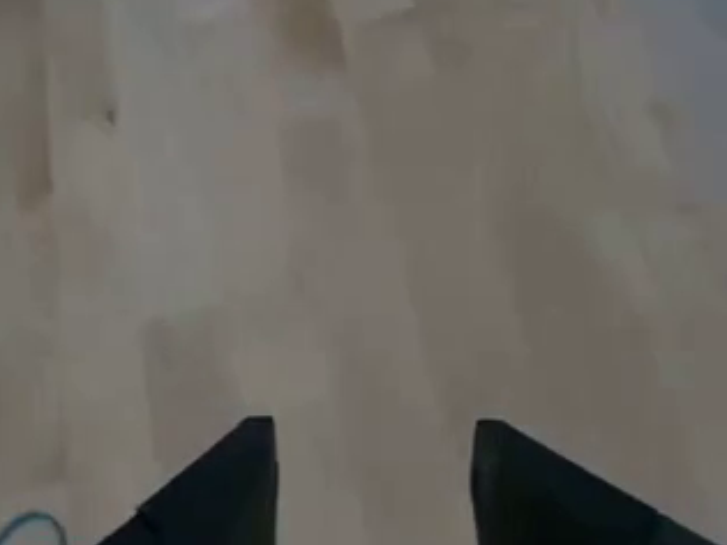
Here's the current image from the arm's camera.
How far is the spot at pixel (575, 370) from where the picture was taken? Answer in centimetres. A rough figure will do.
32 centimetres
Would the spot at pixel (642, 310) be more than 80 centimetres from the camera in this shot?
nope
What depth does the camera see the spot at pixel (437, 497) at? Answer in centimetres. A rough figure will do.
30 centimetres
Give the depth of the spot at pixel (679, 3) relative to the camera. Answer in centimetres. A rough figure will do.
40 centimetres
I want to know how far the spot at pixel (45, 322) is from the camera. Answer in centimetres. A rough figure will do.
37 centimetres
depth from camera for the spot at pixel (176, 419)
Answer in centimetres. A rough figure will do.
33 centimetres
Say the depth of the spot at pixel (709, 333). Answer in centimetres. A rough figure will do.
32 centimetres
I'm wondering how far the spot at pixel (575, 370) is from the spot at pixel (709, 333). Answer in centimetres. A rough figure will do.
6 centimetres
